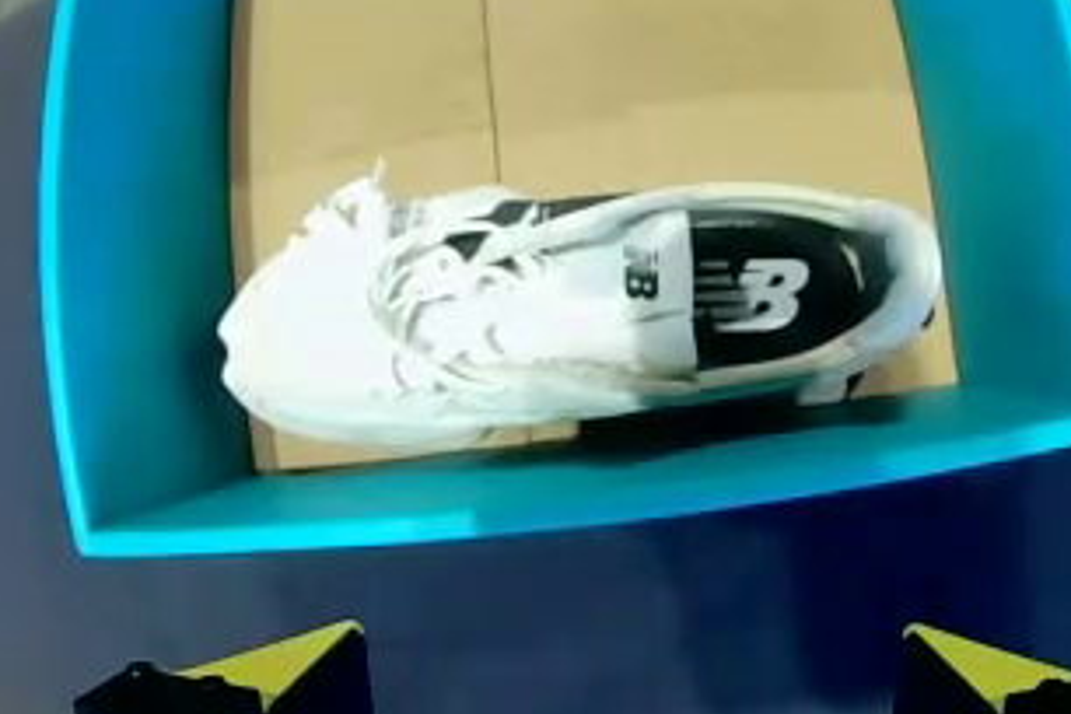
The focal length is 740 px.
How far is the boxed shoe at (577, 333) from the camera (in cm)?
24.8
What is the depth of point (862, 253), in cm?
26.3
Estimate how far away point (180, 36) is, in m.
0.28
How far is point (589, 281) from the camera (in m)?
0.24
